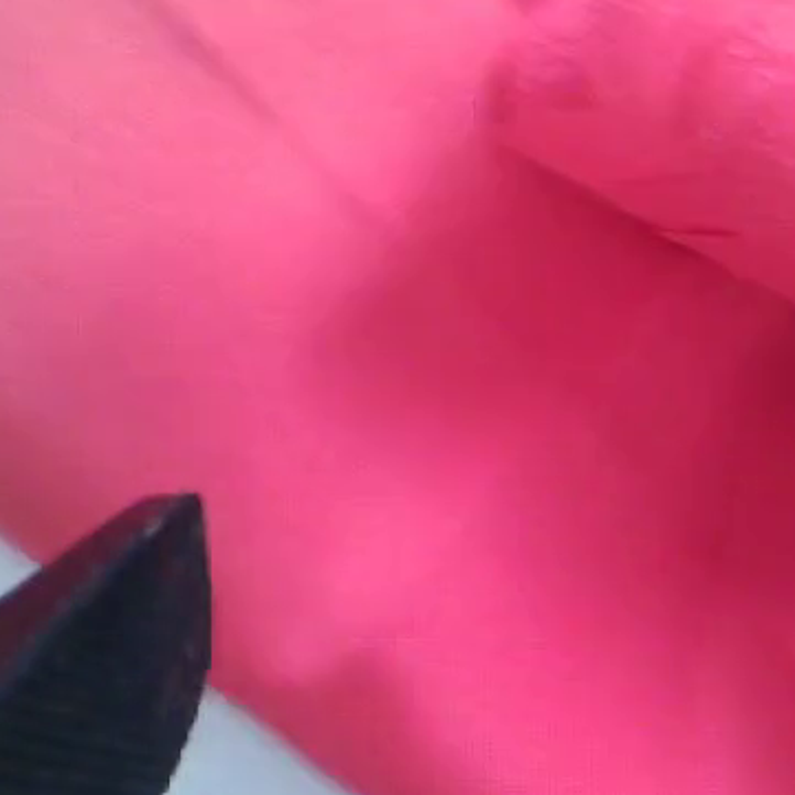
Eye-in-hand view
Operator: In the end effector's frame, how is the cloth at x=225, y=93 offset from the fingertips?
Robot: 5.8cm left, 3.6cm up, 9.4cm forward
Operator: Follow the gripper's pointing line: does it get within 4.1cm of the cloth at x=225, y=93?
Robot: nope
